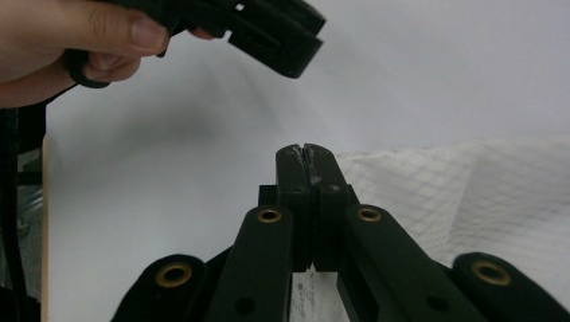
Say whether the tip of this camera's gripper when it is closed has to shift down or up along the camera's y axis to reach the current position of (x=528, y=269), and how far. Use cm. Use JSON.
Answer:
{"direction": "down", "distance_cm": 4.9}

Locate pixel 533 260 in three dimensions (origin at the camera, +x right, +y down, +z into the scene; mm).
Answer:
(128, 52, 150)

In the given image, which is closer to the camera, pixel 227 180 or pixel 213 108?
pixel 227 180

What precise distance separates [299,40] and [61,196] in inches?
10.37

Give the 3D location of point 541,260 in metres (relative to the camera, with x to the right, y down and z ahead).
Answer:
(0.132, 0.052, 0.149)

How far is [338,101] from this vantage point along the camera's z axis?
0.760 feet

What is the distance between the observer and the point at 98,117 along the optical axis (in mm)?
310

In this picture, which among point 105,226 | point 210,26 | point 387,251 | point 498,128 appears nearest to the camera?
point 387,251

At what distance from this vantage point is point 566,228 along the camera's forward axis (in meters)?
0.154

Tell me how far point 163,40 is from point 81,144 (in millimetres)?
226

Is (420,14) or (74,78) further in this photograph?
(420,14)

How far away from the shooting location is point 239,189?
21.6cm

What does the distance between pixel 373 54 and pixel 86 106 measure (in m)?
0.309

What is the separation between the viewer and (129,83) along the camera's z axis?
32.6 cm

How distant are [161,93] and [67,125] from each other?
11.5 centimetres

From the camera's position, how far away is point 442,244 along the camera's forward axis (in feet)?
0.529

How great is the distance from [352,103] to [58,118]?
324 millimetres

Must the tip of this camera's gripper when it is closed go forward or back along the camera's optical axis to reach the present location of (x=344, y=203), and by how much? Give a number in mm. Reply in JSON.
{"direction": "back", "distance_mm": 38}

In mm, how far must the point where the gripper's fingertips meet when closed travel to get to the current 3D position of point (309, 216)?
36

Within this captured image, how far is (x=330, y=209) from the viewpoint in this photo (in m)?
0.074

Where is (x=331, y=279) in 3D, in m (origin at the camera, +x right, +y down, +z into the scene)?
(0.014, 0.035, 0.085)

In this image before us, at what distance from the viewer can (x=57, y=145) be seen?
304 mm

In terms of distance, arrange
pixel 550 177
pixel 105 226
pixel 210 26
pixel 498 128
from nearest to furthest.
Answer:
pixel 210 26 → pixel 550 177 → pixel 498 128 → pixel 105 226

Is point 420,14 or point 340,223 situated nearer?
point 340,223

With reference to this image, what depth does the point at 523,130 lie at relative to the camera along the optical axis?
0.185m

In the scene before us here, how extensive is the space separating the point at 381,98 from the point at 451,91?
4.9cm

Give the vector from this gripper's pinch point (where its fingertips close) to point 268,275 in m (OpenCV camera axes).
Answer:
(-0.012, 0.014, -0.060)
